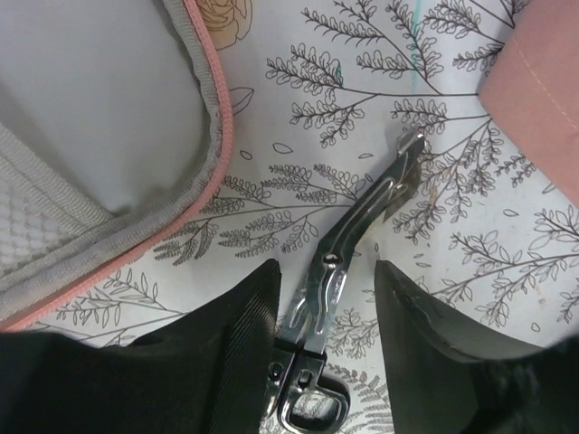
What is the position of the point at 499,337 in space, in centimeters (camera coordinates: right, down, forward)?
(4.2, 2.4, 7.4)

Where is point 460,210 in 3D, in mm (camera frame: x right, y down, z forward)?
(63, -3, 139)

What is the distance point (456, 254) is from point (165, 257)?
0.11m

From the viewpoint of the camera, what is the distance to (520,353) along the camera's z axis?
66mm

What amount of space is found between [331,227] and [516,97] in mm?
76

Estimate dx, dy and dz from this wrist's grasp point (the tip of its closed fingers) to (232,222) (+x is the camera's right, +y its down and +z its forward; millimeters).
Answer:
(-36, -18, 2)

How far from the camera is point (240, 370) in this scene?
87 millimetres

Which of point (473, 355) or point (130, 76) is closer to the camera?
point (473, 355)

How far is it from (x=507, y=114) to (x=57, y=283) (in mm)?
149

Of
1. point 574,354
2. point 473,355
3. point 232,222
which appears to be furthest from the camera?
point 232,222

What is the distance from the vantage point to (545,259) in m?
0.14

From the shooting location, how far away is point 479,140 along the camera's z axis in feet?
0.43

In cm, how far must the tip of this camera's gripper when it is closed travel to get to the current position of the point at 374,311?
2.9

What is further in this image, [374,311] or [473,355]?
[374,311]

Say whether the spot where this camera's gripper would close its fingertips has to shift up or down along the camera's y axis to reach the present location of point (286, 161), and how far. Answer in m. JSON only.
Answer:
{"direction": "up", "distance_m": 0.040}

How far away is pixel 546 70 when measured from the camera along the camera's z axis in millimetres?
110

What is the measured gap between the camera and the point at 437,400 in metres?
0.06

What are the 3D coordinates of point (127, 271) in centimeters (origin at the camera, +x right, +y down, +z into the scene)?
(-6.4, 2.2, 16.3)

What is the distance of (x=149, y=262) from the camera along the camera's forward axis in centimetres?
16.1

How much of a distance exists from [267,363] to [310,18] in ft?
0.36

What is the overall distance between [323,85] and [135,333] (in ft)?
0.42

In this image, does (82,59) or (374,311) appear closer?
(82,59)

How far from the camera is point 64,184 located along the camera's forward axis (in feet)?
0.39

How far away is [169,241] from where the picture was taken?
156 millimetres

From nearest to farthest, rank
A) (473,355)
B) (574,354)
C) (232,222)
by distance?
(574,354), (473,355), (232,222)

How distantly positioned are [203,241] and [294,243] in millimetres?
35

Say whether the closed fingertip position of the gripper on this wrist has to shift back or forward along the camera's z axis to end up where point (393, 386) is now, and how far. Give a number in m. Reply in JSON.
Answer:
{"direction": "back", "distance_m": 0.039}
